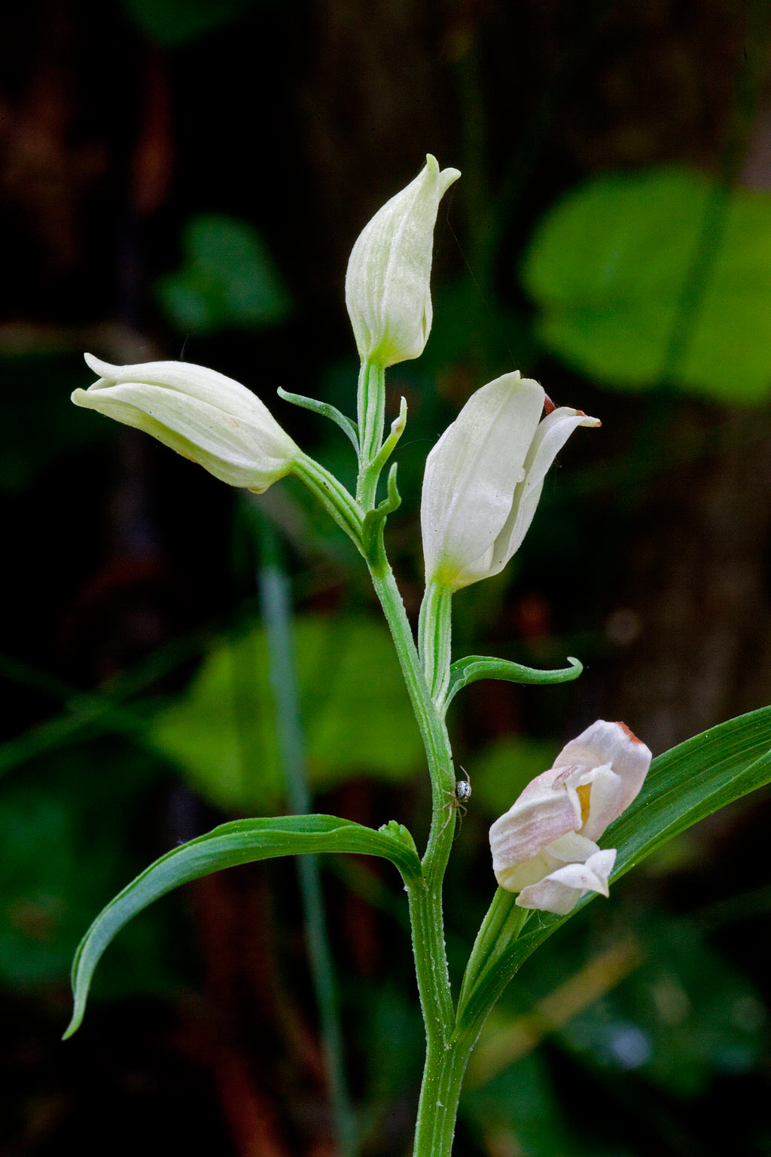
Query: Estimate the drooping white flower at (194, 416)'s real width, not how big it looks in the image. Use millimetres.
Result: 8mm
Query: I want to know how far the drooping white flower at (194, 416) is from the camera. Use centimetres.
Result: 14.3cm
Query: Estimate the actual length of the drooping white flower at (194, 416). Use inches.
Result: 0.8in
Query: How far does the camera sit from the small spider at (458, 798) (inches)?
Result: 5.4in
